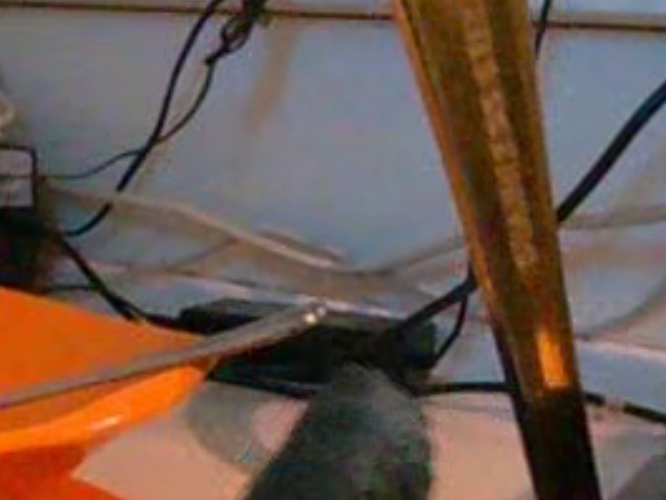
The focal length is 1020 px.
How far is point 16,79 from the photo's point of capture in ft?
2.366

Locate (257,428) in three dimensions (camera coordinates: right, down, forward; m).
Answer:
(-0.032, 0.079, 0.453)

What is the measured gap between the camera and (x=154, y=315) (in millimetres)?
625

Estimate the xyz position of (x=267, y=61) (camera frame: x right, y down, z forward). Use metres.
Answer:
(-0.035, -0.108, 0.606)

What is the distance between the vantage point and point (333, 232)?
0.590 metres

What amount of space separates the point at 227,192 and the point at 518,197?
0.555m

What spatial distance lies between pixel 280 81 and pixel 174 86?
2.79 inches

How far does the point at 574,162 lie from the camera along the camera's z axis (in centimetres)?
50.7

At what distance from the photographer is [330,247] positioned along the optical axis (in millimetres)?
592

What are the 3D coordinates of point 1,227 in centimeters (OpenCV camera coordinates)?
(-19.4, -1.2, 64.2)

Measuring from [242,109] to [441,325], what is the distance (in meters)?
0.183

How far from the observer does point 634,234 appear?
1.633 ft

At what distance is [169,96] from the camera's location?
2.104 ft

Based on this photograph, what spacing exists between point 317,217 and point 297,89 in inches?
2.89

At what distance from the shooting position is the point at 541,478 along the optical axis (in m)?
0.089

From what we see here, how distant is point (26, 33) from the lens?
2.347 feet
